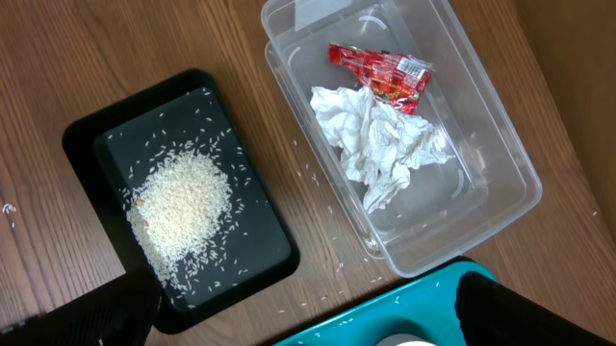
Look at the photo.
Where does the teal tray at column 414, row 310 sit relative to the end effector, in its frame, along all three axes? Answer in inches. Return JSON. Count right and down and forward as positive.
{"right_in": 5.6, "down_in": 10.9, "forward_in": 8.8}
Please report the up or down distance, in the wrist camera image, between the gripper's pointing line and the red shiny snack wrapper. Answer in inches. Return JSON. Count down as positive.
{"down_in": -0.4}
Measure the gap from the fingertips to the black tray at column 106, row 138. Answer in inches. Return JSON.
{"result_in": 15.6}
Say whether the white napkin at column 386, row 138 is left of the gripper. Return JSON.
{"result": false}
